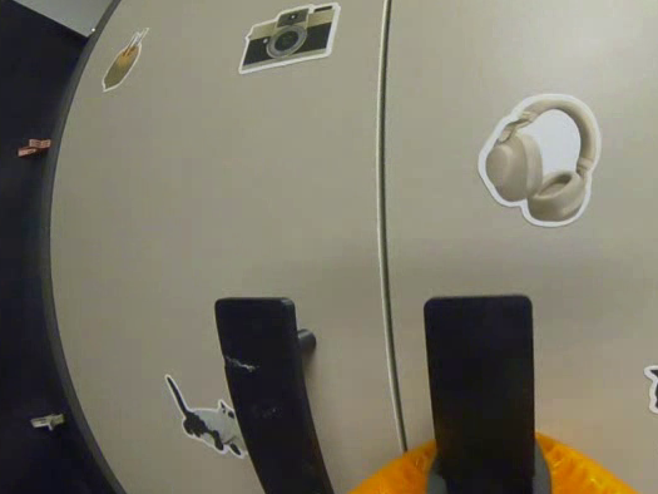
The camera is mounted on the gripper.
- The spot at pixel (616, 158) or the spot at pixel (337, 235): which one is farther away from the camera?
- Out of the spot at pixel (616, 158) and the spot at pixel (337, 235), the one further from the camera is the spot at pixel (337, 235).
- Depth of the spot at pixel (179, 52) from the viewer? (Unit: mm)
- The distance between the lens and the spot at pixel (179, 52) is 213 millimeters.
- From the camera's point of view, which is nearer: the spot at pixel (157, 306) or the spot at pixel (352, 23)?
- Weighing the spot at pixel (157, 306) against the spot at pixel (352, 23) for camera distance, the nearer is the spot at pixel (352, 23).
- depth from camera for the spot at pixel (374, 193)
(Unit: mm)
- The estimated depth of the spot at pixel (374, 193) from the camera is 151 millimeters.
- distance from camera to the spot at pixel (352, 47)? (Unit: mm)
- The spot at pixel (352, 47) has a depth from the camera of 160 millimeters.
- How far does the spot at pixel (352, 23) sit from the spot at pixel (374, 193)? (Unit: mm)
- In the real scene, the spot at pixel (374, 193) and the spot at pixel (352, 23) are separated by 95 millimeters, point to point.
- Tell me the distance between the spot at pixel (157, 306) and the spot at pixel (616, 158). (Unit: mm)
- The direct distance between the spot at pixel (157, 306) and the spot at pixel (616, 158) works out to 225 millimeters.
